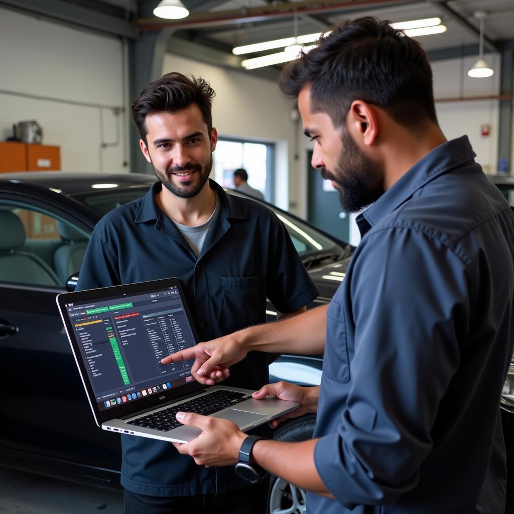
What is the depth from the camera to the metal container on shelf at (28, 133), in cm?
772.3
